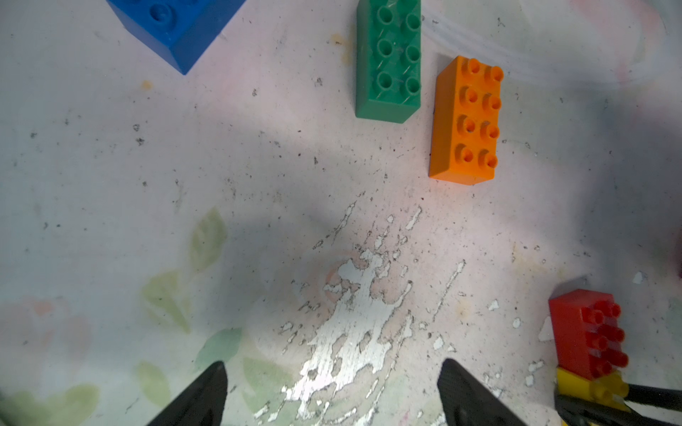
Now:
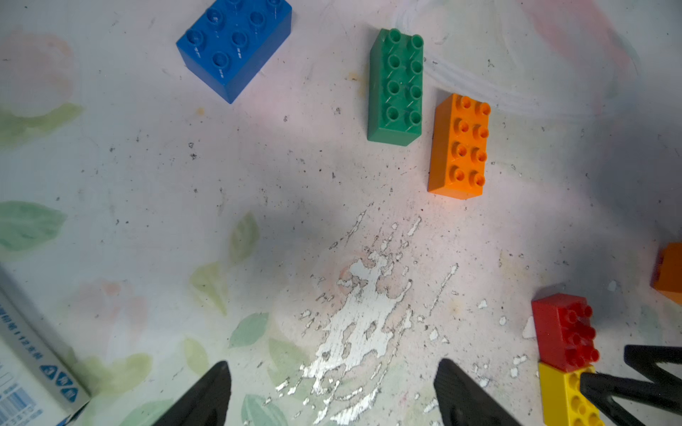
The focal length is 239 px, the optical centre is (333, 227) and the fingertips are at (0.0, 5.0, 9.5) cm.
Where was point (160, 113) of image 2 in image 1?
[94, 88]
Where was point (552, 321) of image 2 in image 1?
[573, 322]
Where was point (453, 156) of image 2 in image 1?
[459, 132]
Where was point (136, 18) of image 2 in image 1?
out of view
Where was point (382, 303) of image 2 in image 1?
[377, 310]
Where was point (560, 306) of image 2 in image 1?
[583, 306]
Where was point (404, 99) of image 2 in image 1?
[398, 65]
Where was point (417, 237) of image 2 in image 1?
[417, 231]
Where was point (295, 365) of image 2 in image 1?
[275, 387]
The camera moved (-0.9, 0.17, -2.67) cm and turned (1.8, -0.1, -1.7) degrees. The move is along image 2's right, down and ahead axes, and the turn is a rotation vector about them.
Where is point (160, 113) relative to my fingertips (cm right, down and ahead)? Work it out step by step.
Match in image 1: (94, 88)
Lens distortion: small
Corrected for the turn = (94, 88) rotated by (-1.8, 0.1, 1.7) degrees = (103, 91)
Parallax in x = 103 - 160 = -57 px
Pixels from centre = 103 - 333 = -230 px
Depth = (focal length · move right - pixels from centre · move ahead) / parallax = (239 · (-0.9) - (-230) · (-2.67)) / (-57) = (-215.1 - 614.1) / (-57) = -829.2 / (-57) = 14.5 cm
Right of the camera ≈ -10.5 cm
Down from the camera ≈ -6.5 cm
Offset = (right, down, depth) - fingertips = (-10.5, -6.5, 14.5) - (0.0, 5.0, 9.5) = (-10.5, -11.5, 5.0) cm
Between the fingers? no
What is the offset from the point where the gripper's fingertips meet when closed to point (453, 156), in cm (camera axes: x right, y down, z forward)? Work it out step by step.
Match in image 1: (459, 132)
Lens distortion: small, but non-square pixels can throw off triangulation
Depth by eye ≈ 16.6 cm
Right of the camera ≈ 8.4 cm
Down from the camera ≈ -4.6 cm
Offset = (right, down, depth) - fingertips = (8.4, -4.6, 16.6) - (0.0, 5.0, 9.5) = (8.4, -9.6, 7.1) cm
Between the fingers? no
